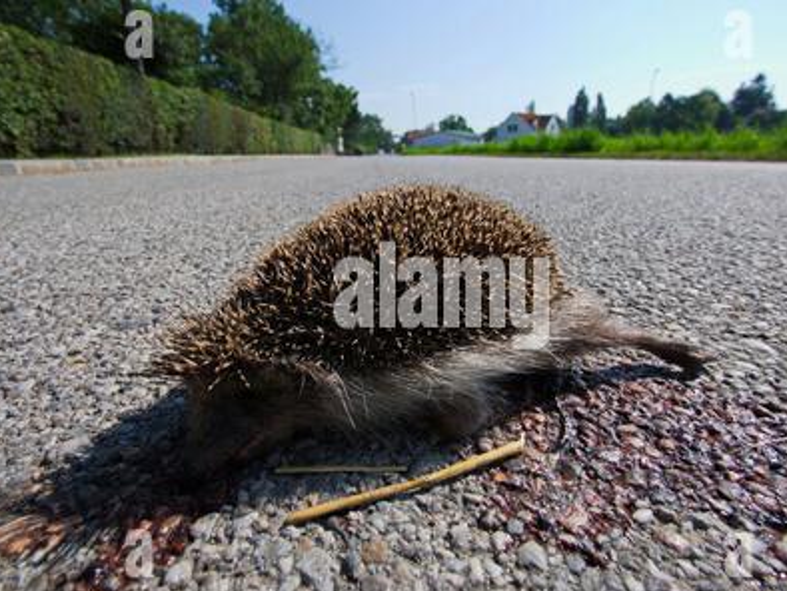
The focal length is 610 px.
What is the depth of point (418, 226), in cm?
26.6
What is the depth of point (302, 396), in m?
0.238
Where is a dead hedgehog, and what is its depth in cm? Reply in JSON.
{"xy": [382, 362], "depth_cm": 24.7}
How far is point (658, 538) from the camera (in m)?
0.197
